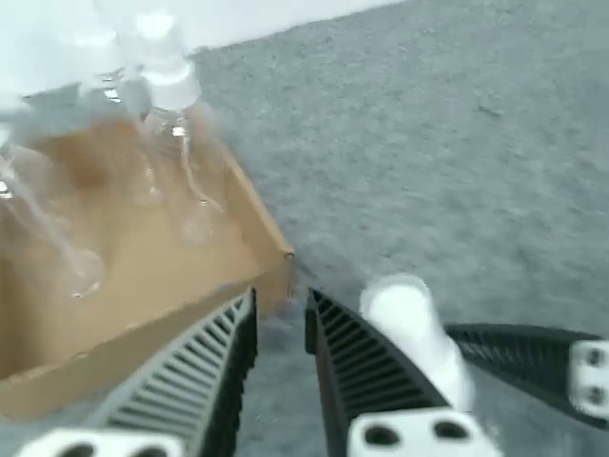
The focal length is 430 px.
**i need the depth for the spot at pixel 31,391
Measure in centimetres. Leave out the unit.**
21.4

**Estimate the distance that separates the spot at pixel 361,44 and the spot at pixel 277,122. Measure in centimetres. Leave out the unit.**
13.2

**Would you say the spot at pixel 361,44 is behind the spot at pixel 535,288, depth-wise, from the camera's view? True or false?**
True.

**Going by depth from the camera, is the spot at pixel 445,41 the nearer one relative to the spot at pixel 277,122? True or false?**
False.

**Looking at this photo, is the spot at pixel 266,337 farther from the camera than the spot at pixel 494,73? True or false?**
False.

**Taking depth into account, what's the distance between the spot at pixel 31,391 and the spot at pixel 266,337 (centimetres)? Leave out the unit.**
12.0

